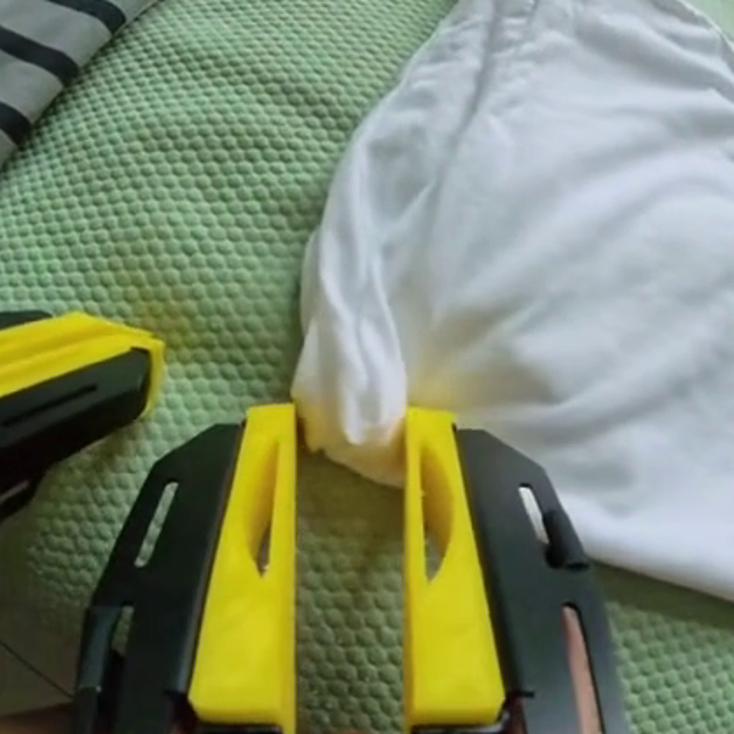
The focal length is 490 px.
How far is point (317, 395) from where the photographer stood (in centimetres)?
14.5

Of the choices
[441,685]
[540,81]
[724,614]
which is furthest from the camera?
[540,81]

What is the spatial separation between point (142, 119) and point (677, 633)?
1.055ft

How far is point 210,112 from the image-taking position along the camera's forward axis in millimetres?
209

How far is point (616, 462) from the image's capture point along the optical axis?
0.518 feet

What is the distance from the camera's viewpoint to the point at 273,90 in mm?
215

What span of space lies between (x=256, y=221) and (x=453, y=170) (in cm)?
8.1

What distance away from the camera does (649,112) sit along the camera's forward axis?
21.5cm

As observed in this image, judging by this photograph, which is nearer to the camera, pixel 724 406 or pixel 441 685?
pixel 441 685

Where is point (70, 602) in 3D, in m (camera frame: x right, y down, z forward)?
(-0.120, 0.091, 0.160)

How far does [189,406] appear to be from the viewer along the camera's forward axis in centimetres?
17.4

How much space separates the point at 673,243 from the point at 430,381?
131mm

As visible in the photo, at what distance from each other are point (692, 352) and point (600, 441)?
63 millimetres

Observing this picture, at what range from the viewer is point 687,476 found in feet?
0.54

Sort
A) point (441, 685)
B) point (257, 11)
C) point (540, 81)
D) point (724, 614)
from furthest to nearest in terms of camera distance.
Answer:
point (257, 11) → point (540, 81) → point (724, 614) → point (441, 685)

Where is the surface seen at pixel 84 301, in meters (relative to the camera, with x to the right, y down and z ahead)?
(-0.114, -0.029, 0.181)

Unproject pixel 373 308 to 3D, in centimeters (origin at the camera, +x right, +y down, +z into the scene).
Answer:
(0.2, -1.9, 15.5)

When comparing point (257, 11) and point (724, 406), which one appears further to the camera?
point (257, 11)

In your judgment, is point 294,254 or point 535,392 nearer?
point 535,392

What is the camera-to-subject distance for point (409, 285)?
0.526 feet

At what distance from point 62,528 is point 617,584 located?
213 mm

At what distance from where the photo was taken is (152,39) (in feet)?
0.72

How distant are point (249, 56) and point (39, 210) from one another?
12.6 cm
